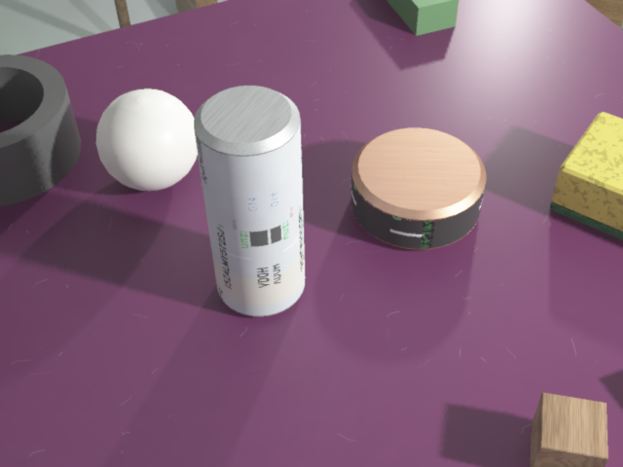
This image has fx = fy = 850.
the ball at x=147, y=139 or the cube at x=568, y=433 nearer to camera The cube
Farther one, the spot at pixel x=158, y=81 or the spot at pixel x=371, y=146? The spot at pixel x=158, y=81
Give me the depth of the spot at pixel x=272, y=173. Approximately 42.0 centimetres
